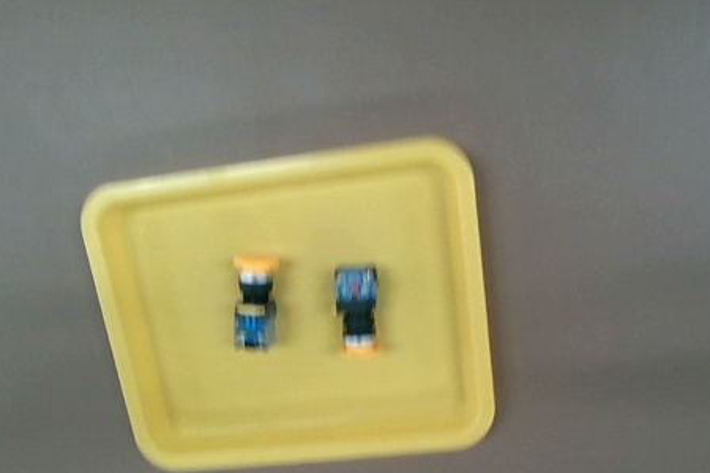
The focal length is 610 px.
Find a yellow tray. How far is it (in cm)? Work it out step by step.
Position in the image: (213, 404)
Endpoints: (108, 330), (482, 288)
Size in pixels = √((482 − 108)² + (330 − 288)²) = 376 px
True size ≈ 33.2 cm
Depth = focal length × true size / size in pixels = 610 × 33.2 / 376 = 53.9 cm
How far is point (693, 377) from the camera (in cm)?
53.7
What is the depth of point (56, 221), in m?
0.55
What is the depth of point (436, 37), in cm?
48.3
